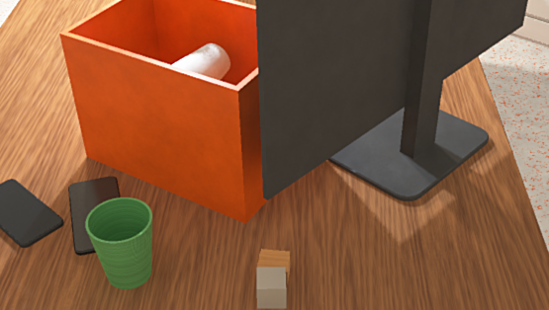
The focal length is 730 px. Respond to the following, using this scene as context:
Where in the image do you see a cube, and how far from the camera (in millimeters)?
(271, 287), 877 millimeters

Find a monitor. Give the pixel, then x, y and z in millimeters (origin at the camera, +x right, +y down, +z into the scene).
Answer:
[381, 29], at (136, -161, 937)

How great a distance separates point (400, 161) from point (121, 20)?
1.546ft

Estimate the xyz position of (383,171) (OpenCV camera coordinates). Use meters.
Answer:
(0.160, 0.024, 1.084)

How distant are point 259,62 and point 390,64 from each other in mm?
260

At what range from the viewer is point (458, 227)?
100.3cm

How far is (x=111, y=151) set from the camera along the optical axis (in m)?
1.10

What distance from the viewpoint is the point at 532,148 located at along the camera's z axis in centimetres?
227.8

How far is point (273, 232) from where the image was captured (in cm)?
100.1

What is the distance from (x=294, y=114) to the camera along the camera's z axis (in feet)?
2.88

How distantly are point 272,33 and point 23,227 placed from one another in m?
0.47

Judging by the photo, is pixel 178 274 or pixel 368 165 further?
pixel 368 165

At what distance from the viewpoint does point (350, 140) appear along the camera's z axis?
1.00m

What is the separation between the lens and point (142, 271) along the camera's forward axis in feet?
3.00

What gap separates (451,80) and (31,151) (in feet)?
2.37

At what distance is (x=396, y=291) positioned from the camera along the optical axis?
3.005ft

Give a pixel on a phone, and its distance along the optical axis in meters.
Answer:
(18,212), 1.029 meters

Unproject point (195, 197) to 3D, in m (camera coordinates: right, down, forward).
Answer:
(-0.113, 0.062, 1.046)

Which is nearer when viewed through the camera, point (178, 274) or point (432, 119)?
point (178, 274)
